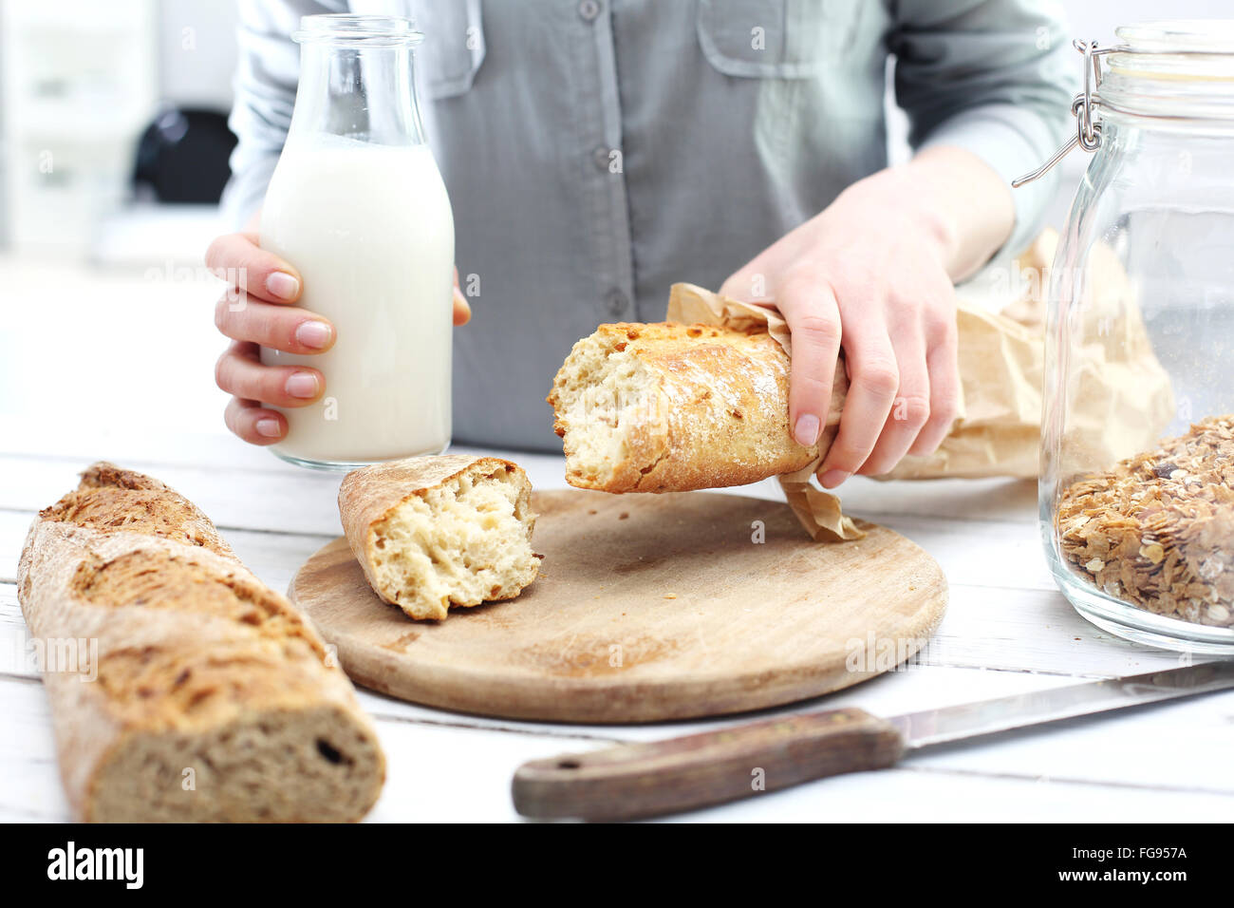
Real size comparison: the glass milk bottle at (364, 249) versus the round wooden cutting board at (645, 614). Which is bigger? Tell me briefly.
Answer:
The round wooden cutting board wins.
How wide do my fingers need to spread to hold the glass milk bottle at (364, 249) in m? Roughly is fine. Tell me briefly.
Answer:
It measures about 0.08 m.
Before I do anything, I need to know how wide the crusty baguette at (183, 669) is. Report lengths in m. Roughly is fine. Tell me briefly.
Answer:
Close to 0.08 m.
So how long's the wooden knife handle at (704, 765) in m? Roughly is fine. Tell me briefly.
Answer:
I'd say 0.12 m.
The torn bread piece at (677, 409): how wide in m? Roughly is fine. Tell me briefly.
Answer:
0.06 m, roughly.
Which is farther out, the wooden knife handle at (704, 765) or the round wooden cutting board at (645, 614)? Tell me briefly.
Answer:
That's the round wooden cutting board.
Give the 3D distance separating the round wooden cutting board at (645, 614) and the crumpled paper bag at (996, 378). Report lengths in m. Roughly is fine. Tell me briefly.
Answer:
Estimated: 0.24 m.
